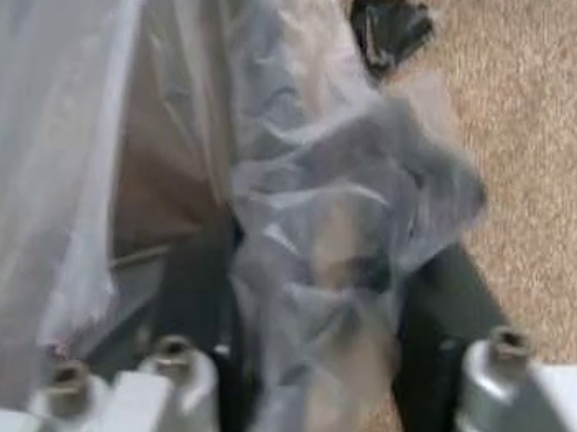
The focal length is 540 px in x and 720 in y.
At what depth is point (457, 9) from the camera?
41.0cm

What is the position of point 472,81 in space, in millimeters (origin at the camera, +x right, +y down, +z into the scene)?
(131, -72, 394)

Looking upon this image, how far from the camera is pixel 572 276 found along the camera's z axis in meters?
0.352

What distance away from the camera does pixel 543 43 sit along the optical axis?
0.400m

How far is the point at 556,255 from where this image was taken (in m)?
0.357

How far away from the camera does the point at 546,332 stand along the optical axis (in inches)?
13.53

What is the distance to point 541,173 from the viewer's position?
37.3cm

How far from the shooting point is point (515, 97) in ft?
1.276

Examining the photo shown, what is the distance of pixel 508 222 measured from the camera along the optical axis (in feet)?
1.196

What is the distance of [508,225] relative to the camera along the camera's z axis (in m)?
0.363
